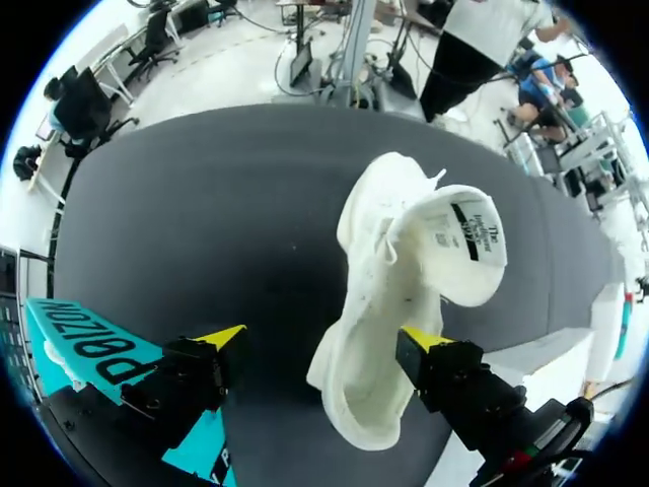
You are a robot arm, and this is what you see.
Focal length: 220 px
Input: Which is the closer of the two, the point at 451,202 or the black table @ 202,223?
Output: The point at 451,202.
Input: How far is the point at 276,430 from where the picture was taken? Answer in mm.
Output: Around 194 millimeters.
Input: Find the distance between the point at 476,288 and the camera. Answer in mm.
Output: Around 94 millimeters.
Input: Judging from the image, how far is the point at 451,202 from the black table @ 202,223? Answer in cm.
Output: Around 26.4 centimeters.
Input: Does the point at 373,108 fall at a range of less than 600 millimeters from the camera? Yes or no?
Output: No.
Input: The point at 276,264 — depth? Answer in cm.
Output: Around 23.4 centimeters.
